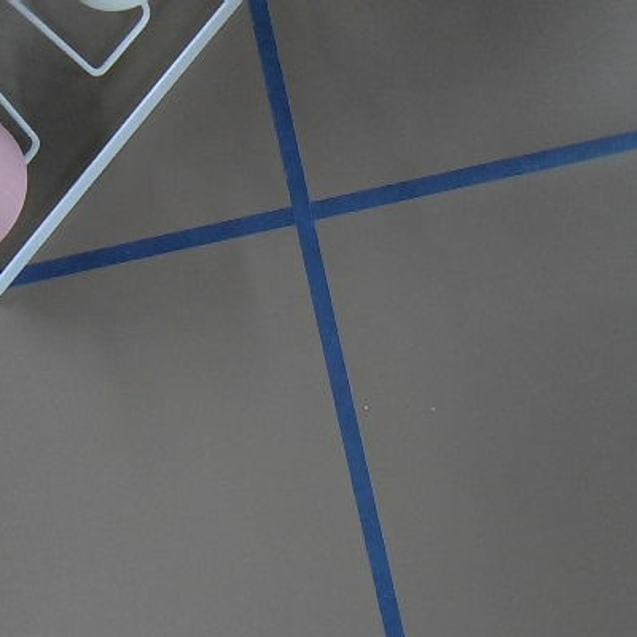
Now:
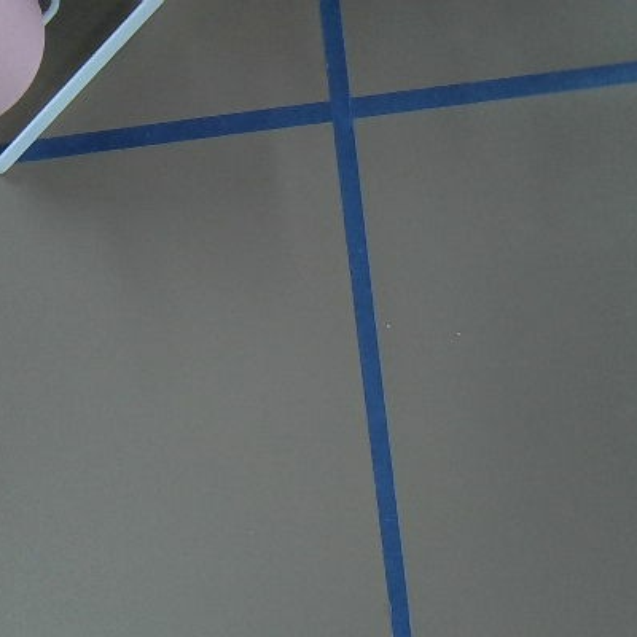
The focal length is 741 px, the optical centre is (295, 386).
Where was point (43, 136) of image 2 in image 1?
[32, 261]
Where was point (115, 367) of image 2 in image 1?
[111, 469]
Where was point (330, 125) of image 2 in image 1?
[293, 227]
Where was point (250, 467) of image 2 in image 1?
[247, 555]
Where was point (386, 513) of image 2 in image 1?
[383, 589]
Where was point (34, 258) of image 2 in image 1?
[28, 374]
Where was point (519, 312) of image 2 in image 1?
[489, 383]
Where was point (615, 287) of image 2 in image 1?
[577, 351]
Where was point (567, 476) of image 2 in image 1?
[555, 537]
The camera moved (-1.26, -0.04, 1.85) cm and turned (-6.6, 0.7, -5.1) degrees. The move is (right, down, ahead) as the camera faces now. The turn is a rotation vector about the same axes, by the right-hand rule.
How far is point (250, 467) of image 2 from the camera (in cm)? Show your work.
In image 1: (247, 555)
Lens distortion: small
Corrected for the turn = (247, 555) rotated by (6.6, -0.7, 5.1) degrees = (228, 462)
Parallax in x = 228 - 250 = -22 px
Pixels from centre = 228 - 295 = -67 px
Depth = (focal length × move right - pixels from centre × move ahead) / parallax = (741 × (-1.26) - (-67) × 1.85) / (-22) = (-933.66 - (-123.95)) / (-22) = -809.71 / (-22) = 36.8 cm
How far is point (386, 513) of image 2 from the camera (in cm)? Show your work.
In image 1: (383, 589)
Lens distortion: small
Corrected for the turn = (383, 589) rotated by (6.6, -0.7, 5.1) degrees = (358, 506)
Parallax in x = 358 - 386 = -28 px
Pixels from centre = 358 - 295 = 63 px
Depth = (focal length × move right - pixels from centre × move ahead) / parallax = (741 × (-1.26) - 63 × 1.85) / (-28) = (-933.66 - 116.55) / (-28) = -1050.21 / (-28) = 37.5 cm
